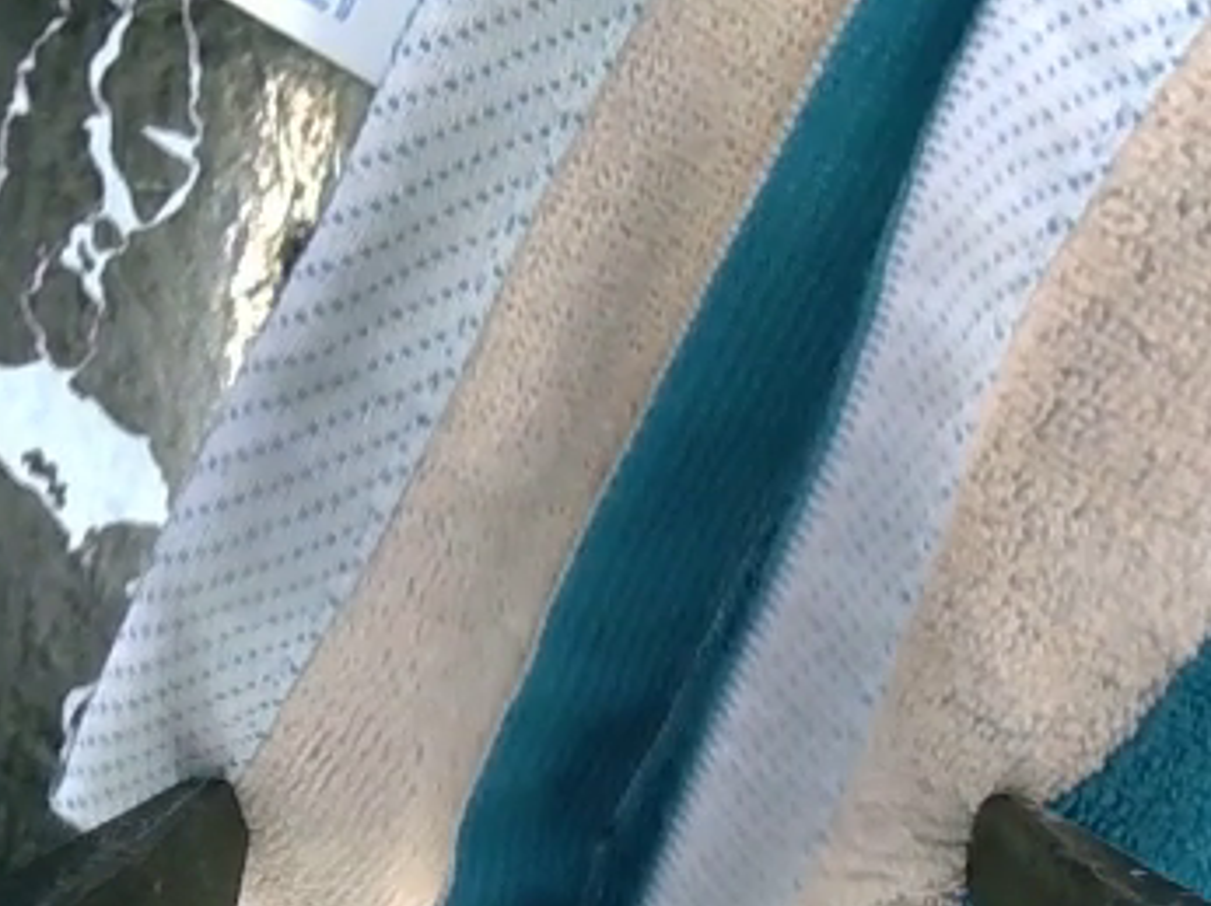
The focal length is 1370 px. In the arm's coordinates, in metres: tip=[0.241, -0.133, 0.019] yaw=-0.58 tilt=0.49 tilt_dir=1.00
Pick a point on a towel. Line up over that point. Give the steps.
Towel: at (1062, 306)
Spot straight below the gripper: (603, 836)
Offset right in the picture ≈ 0.040 m
Offset up in the picture ≈ 0.059 m
Picture right, in the arm's axes = (cos(yaw), sin(yaw)) = (cos(-0.58), sin(-0.58)) = (0.836, -0.548)
Picture up, in the arm's axes = (-sin(yaw), cos(yaw)) = (0.548, 0.836)
Move = offset right × picture right + offset up × picture up = 0.040 × (0.836, -0.548) + 0.059 × (0.548, 0.836) = (0.066, 0.027) m
Target = tip + move = (0.241, -0.133) + (0.066, 0.027) = (0.307, -0.106) m
Distance to move = √(0.066² + 0.027²) = 0.071 m
Lined up before moving (within 0.02 m)? 0.071 ≥ 0.02, so no
